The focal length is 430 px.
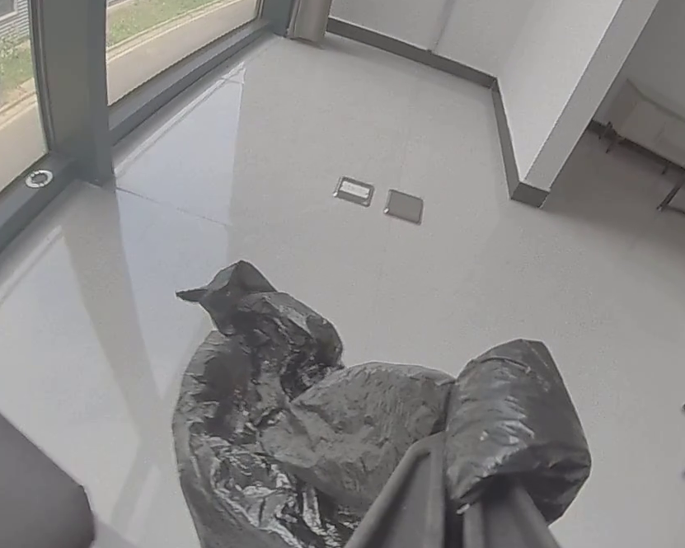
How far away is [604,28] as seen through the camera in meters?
1.052

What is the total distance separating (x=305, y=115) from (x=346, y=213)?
22.26 inches

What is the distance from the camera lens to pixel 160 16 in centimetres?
128.1

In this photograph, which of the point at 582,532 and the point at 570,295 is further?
the point at 570,295

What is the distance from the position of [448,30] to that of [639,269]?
176.0 cm

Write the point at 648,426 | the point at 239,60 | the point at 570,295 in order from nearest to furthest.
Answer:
the point at 648,426
the point at 570,295
the point at 239,60

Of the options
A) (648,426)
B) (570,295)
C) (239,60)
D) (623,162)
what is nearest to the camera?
(648,426)

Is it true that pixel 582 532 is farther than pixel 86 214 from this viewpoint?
No

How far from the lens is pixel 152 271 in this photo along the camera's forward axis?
98.7 cm

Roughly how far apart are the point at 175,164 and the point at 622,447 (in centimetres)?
146.8

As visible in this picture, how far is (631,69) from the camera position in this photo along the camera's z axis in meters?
1.997

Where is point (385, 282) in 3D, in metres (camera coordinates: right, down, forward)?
(0.111, 0.022, 1.128)

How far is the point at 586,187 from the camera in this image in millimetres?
1801

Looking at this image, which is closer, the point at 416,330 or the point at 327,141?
the point at 416,330

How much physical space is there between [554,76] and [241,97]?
1.239 m

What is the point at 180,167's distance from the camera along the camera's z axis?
1244 millimetres

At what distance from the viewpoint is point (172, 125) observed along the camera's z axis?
137.4cm

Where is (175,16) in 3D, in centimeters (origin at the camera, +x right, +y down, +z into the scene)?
(-64.6, -89.7, 136.6)

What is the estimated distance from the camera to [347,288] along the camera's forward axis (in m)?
1.091

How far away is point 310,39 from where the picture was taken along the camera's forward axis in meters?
2.130

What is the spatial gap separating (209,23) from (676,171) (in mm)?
2853

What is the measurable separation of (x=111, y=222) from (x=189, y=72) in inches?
30.46

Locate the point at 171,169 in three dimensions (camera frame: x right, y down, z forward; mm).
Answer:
(-513, -296, 1230)
